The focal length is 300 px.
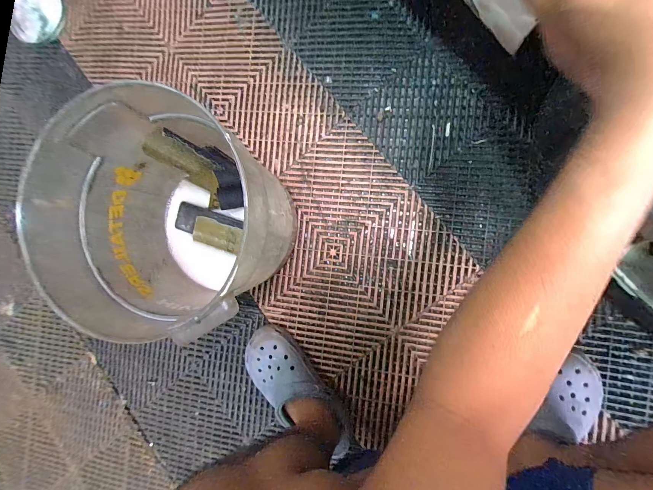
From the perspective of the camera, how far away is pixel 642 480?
11.22 inches

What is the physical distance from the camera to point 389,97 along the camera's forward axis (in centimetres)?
60.0

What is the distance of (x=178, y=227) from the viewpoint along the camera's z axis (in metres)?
0.593

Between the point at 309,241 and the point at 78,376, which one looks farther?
the point at 78,376

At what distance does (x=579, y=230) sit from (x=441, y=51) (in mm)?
561

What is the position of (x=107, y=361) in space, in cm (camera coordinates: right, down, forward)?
(-47.5, 25.4, 65.7)

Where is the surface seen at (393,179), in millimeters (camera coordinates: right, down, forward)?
(135, -132, 596)

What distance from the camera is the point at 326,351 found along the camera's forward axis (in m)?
0.608

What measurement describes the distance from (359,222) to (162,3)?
66.1 cm

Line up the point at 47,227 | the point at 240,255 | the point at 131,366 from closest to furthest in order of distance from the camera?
the point at 240,255
the point at 47,227
the point at 131,366

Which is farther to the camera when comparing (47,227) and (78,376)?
(78,376)

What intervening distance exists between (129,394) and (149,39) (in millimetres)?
810

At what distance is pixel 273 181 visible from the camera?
0.498 m

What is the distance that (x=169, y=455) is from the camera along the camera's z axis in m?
0.688

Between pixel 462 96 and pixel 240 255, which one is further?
pixel 462 96

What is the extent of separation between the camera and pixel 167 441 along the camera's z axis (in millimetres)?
677

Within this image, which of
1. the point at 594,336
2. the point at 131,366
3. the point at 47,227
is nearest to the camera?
the point at 47,227

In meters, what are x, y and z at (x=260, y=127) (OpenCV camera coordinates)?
(-0.141, -0.254, 0.644)

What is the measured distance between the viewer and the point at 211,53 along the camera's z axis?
654 millimetres

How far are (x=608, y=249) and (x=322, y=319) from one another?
494 mm

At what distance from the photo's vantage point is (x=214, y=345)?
656 mm

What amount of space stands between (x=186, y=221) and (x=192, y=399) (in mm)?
401

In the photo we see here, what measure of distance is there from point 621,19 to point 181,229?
62.2 centimetres
